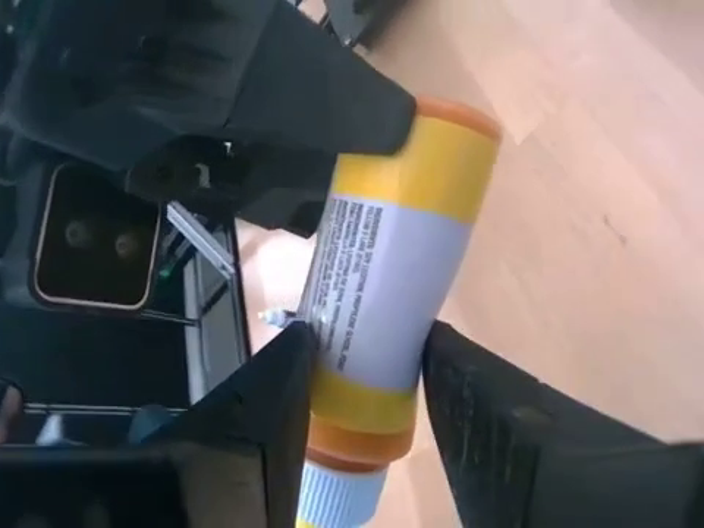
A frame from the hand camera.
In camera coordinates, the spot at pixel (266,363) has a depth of 8.0 cm.
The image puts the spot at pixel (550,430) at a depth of 6.1 cm.
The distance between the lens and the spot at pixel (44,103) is 9.8 cm.
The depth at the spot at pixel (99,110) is 10.2 cm.
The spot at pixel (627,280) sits 27.6 cm from the camera.
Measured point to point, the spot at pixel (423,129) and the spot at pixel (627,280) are 23.6 cm apart.
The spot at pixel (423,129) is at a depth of 9.0 cm.
